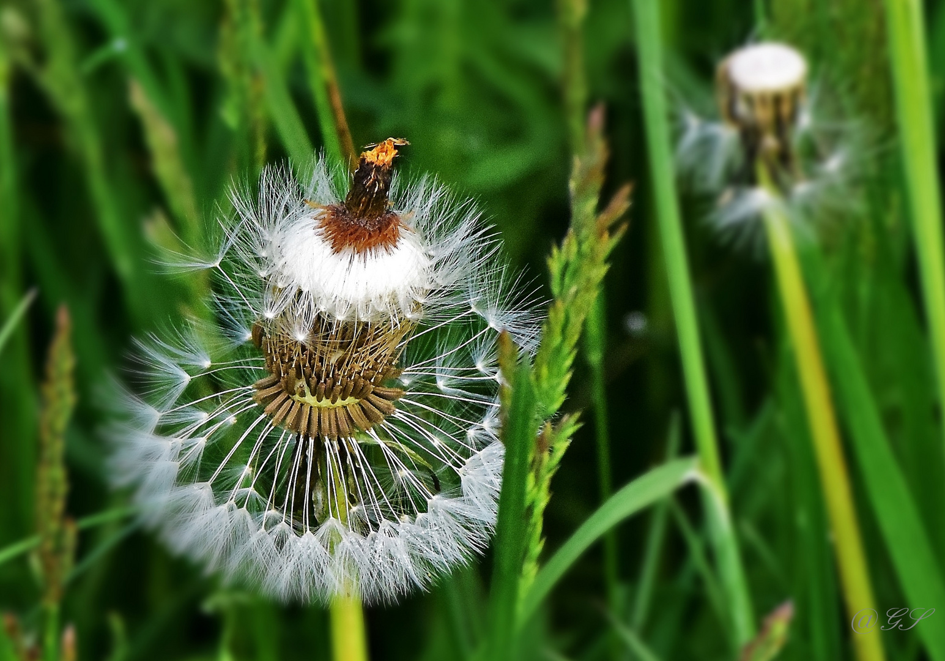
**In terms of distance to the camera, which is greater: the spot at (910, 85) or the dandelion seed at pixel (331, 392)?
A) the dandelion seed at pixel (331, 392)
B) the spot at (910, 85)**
B) the spot at (910, 85)

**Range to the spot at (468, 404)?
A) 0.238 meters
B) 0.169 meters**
B) 0.169 meters

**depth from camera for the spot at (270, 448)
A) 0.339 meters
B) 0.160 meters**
B) 0.160 meters

